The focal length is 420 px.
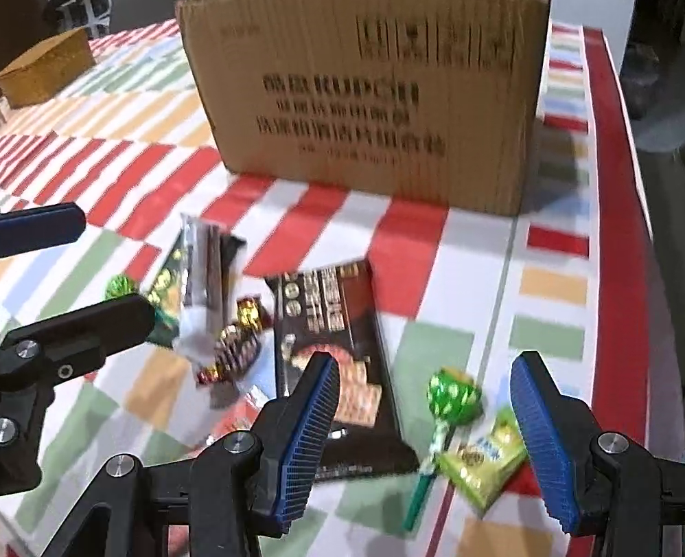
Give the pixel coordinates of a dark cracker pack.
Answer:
(336,344)

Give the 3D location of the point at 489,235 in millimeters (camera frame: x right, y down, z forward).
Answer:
(92, -27, 254)

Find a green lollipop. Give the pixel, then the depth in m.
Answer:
(450, 403), 0.174 m

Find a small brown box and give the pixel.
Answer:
[44,66]

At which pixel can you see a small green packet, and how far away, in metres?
(483, 457), 0.162 metres

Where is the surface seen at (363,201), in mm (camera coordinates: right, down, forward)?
(14, -53, 292)

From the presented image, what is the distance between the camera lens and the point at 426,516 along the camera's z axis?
0.538 feet

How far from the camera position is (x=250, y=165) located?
12.60 inches

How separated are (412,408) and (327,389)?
0.097 metres

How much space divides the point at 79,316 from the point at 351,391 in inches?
4.85

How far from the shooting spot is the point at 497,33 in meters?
0.163

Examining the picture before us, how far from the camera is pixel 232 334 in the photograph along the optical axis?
8.80 inches

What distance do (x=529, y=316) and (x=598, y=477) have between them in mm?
159

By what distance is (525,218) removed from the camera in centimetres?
25.8

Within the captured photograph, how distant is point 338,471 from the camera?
0.176m

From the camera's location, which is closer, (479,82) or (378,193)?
(479,82)

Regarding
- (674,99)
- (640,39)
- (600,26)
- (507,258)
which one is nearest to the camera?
(507,258)

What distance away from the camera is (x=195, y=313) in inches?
8.85

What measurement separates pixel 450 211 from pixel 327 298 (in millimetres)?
106

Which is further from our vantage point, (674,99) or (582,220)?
(674,99)

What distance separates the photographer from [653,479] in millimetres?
56
